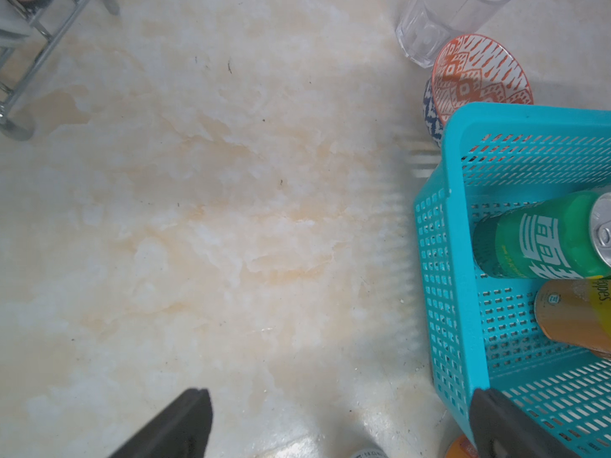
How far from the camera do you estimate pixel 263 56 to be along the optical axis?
27.1 cm

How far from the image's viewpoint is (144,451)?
6.7cm

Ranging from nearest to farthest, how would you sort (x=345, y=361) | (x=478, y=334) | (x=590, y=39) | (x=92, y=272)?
(x=478, y=334)
(x=92, y=272)
(x=345, y=361)
(x=590, y=39)

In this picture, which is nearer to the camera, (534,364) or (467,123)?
(467,123)

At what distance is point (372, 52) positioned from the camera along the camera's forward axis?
0.29 metres

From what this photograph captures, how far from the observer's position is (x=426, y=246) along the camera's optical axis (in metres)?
0.25

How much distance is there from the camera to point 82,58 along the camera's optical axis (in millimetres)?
242

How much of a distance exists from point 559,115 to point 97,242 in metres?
0.36

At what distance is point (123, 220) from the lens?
234 millimetres

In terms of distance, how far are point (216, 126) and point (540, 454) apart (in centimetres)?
26.9

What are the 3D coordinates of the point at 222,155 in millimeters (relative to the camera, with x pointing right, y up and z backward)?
(-70, 59, -254)

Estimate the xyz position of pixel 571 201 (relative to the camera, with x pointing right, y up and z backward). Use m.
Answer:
(0.200, 0.020, -0.195)

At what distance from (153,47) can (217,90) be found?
58mm

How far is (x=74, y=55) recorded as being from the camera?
0.791ft

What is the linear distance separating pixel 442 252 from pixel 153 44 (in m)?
0.29

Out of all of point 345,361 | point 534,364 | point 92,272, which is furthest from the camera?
point 534,364

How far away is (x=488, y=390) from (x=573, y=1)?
21.61 inches

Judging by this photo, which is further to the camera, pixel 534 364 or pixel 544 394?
pixel 534 364

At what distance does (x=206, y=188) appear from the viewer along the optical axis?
0.25 m

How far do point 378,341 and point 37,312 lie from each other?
265 millimetres

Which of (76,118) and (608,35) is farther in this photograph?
(608,35)

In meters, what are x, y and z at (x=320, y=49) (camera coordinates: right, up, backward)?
(0.016, 0.166, -0.283)

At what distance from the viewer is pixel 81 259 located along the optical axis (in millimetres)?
226
